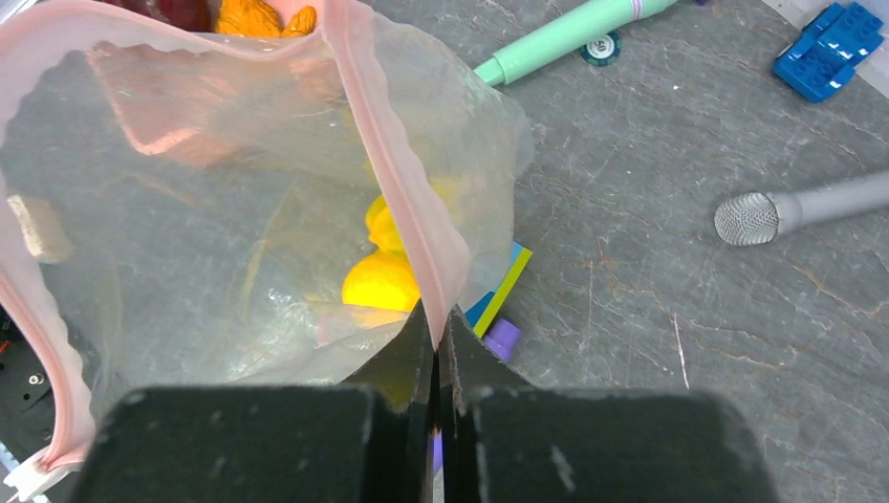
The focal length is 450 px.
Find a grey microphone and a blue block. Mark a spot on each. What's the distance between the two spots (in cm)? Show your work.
Grey microphone: at (754, 217), depth ≈ 37.6 cm
Blue block: at (841, 39), depth ≈ 40.1 cm
Offset in the image plane ≈ 18.6 cm
Depth offset = 40.1 − 37.6 = 2.5 cm
Total distance = √(offset in the image plane² + depth offset²) = √(18.6² + 2.5²) = 18.8 cm
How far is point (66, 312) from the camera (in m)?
0.44
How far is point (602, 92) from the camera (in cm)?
43.8
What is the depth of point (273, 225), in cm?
44.2
